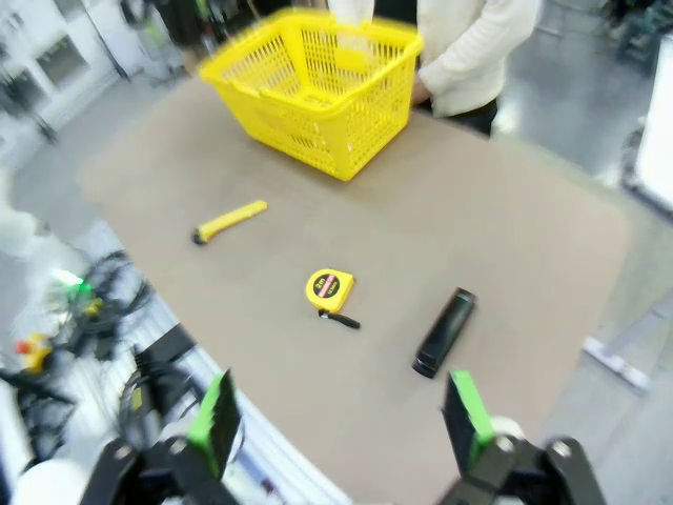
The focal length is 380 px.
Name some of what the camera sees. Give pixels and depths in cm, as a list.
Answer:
- grey bench (505, 233): 54.1 cm
- round yellow tape measure (328, 289): 53.0 cm
- yellow utility knife (229, 221): 64.9 cm
- black desk stapler (444, 332): 44.4 cm

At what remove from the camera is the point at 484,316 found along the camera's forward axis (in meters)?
0.486

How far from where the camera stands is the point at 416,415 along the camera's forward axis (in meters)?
0.439

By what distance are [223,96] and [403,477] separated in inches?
26.85

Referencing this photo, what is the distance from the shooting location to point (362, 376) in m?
0.479

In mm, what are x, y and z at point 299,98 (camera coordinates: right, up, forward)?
(-85, 368, 800)

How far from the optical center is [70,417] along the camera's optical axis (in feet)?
2.203

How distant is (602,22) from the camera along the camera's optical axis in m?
2.428

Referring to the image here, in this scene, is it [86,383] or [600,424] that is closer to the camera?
[86,383]

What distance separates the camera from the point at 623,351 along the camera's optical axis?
118.6 cm

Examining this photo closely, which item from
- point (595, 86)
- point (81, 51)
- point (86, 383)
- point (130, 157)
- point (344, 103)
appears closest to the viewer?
point (344, 103)

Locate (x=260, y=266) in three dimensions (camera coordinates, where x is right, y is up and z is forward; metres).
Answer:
(-0.122, -0.006, 0.599)

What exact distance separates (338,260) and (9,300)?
2.794 meters

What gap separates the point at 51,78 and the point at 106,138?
1374 millimetres

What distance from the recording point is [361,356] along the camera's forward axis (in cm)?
49.3

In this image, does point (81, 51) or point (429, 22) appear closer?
point (429, 22)

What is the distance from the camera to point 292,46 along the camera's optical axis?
2.385 feet

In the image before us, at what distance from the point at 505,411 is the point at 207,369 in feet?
1.715
